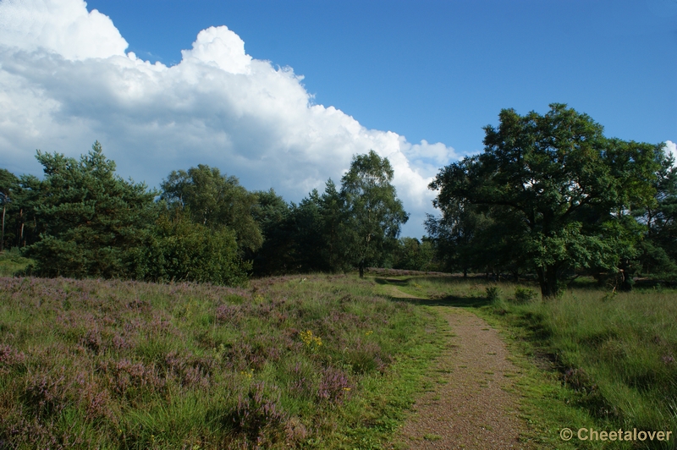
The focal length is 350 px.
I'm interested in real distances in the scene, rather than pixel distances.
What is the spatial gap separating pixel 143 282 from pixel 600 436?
12564 millimetres

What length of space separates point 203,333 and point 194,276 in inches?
483

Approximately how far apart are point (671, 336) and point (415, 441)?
6.26 meters

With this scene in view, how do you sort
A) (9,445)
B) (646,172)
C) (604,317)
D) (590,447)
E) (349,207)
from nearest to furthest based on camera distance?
1. (9,445)
2. (590,447)
3. (604,317)
4. (646,172)
5. (349,207)

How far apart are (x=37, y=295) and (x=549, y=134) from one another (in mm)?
21034

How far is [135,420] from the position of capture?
11.0 feet

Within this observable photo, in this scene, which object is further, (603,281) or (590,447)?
(603,281)

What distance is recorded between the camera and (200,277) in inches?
684

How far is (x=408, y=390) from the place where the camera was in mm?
5527

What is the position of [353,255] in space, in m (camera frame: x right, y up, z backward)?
(1.67, -3.39, -39.50)

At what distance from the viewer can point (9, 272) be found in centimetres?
1759

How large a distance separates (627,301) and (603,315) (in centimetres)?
375

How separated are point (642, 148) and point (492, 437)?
1842 centimetres

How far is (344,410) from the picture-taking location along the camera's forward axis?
4609 millimetres

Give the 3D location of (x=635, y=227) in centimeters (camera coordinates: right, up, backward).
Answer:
(1487, -15, -1750)

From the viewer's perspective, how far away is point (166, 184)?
4656cm

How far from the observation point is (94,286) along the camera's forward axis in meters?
9.40

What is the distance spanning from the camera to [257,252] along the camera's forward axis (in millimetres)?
52375

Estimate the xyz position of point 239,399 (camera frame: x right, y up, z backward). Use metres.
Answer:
(-1.08, -1.91, -3.83)

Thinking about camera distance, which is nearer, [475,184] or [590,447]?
[590,447]

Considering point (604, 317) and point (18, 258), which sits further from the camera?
point (18, 258)

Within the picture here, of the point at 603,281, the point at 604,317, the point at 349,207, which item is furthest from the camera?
the point at 349,207

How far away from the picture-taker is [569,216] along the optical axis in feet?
59.2
